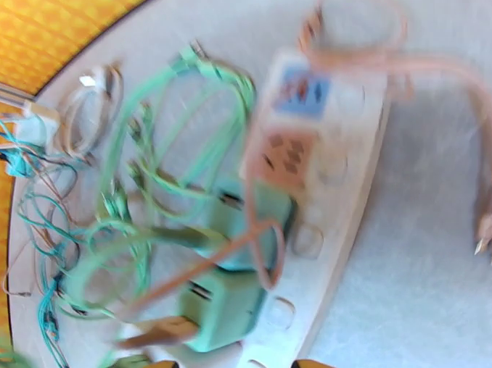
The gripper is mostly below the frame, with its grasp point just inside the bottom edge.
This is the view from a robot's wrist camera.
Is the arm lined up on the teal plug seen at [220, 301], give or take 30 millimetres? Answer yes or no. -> Yes.
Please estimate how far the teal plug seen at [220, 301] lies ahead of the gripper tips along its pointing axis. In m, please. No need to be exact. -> Roughly 0.04 metres.
